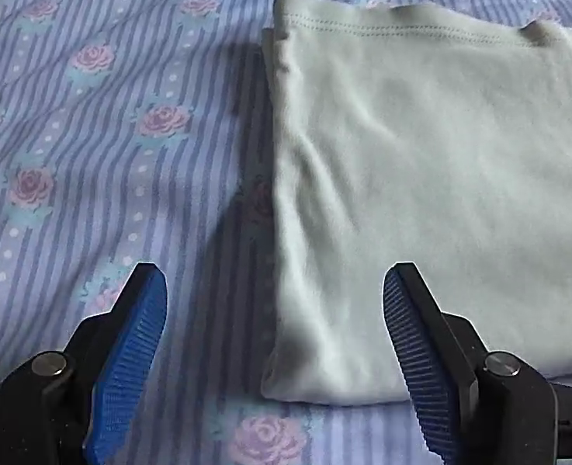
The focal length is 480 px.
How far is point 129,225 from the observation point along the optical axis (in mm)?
173

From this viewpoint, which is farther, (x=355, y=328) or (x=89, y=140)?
(x=89, y=140)

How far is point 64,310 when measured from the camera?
155 mm

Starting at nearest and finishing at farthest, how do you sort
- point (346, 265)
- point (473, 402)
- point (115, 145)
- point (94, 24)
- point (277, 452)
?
point (473, 402)
point (277, 452)
point (346, 265)
point (115, 145)
point (94, 24)

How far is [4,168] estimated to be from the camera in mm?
188

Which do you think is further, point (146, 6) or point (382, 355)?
point (146, 6)

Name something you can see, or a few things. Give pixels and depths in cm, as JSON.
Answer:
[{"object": "pale green garment", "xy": [521, 184], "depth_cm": 17.2}]

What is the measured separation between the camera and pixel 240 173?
185 millimetres

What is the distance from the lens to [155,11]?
241mm

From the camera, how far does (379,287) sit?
15.9cm

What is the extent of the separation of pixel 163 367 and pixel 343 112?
4.69 inches

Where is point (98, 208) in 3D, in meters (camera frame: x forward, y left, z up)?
(0.177, 0.073, 0.008)

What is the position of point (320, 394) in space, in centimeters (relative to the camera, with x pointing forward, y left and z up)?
(14.0, -1.0, -5.0)

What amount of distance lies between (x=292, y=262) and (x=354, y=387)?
47 millimetres

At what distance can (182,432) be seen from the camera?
13.6cm

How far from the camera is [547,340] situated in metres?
0.149

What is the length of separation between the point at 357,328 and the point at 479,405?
8.0 cm

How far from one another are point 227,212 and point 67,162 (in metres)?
0.076
